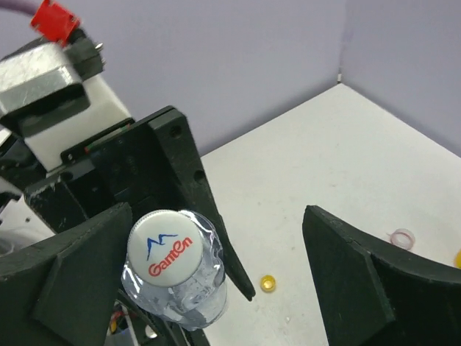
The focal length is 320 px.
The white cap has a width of 0.032 m.
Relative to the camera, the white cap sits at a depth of 0.138 m.
